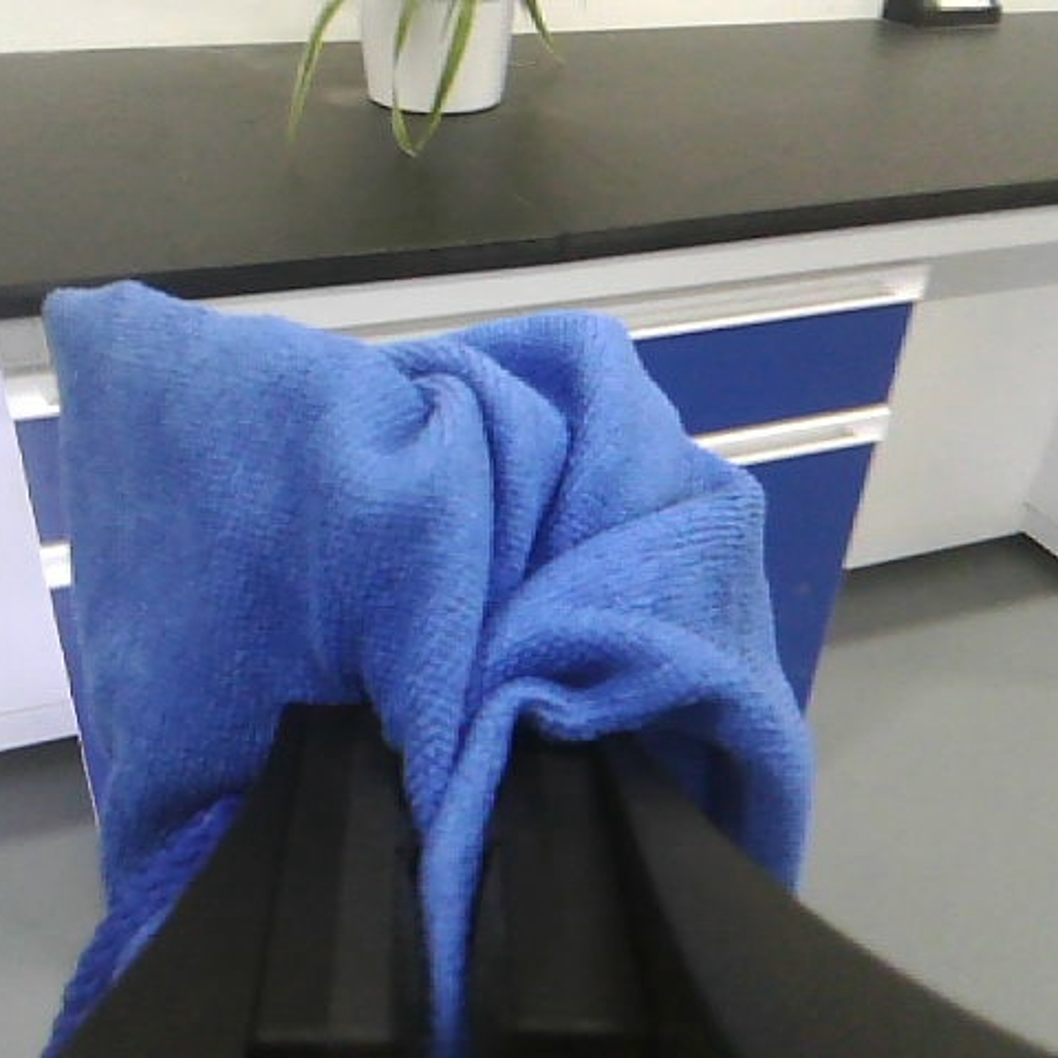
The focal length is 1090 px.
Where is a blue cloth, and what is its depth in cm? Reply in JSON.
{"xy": [474, 534], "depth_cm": 10.7}
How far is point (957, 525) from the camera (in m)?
1.78
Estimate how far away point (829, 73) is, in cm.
130.4
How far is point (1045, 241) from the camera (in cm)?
101.7
